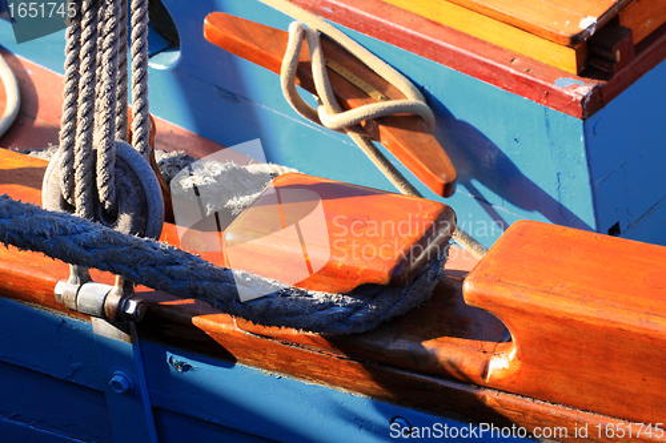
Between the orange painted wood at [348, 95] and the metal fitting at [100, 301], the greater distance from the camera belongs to the orange painted wood.
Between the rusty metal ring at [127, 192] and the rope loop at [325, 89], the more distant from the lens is the rope loop.
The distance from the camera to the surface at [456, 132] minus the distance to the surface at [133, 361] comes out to 26.6 cm.
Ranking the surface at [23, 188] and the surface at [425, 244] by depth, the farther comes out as the surface at [23, 188].
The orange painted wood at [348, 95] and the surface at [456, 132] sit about 13.7 cm from each other.
